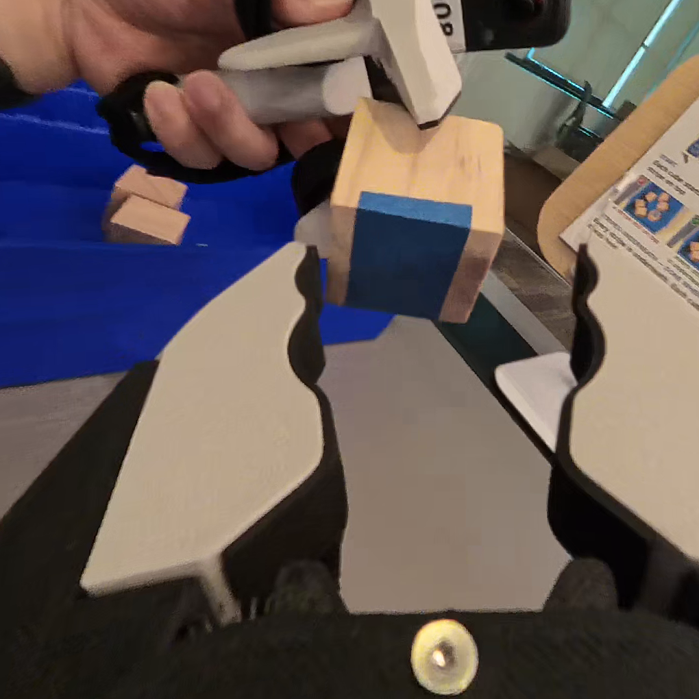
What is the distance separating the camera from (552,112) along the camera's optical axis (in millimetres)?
4382

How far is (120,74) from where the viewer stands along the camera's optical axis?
21.7cm

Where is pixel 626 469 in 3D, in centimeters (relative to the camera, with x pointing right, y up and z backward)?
(3.7, -1.5, -7.0)

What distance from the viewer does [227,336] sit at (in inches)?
4.05

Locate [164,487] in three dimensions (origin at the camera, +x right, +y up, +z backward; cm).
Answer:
(-2.2, -1.6, -7.9)

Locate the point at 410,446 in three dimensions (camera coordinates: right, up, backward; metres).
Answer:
(0.047, -0.064, -0.400)

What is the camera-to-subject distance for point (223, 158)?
22.0cm

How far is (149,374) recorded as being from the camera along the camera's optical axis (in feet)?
0.318

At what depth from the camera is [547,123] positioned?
14.582ft

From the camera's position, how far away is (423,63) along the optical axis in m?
0.121

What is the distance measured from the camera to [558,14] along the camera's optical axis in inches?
8.42

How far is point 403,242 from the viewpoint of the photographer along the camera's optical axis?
128 mm
